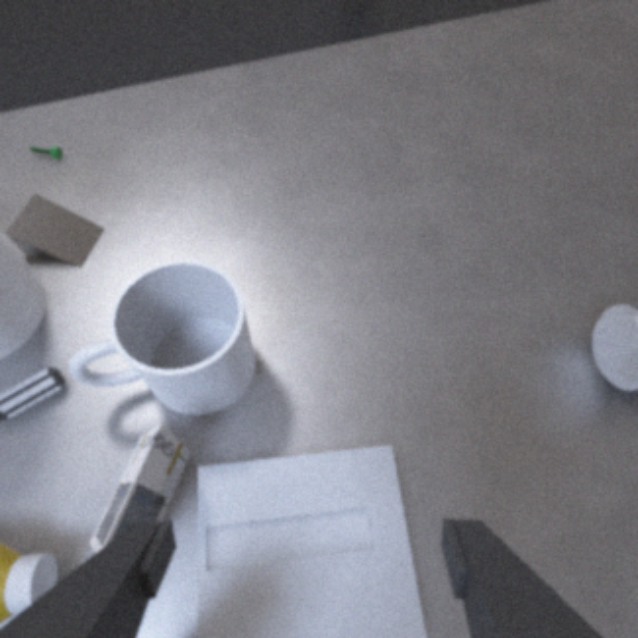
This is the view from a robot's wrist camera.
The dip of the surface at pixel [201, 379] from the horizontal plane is 90°.
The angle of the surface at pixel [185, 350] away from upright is 90°.
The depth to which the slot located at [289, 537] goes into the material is 4 millimetres.
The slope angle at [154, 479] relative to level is 90°.
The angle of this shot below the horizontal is 61°.
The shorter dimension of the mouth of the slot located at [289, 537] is 26 millimetres.
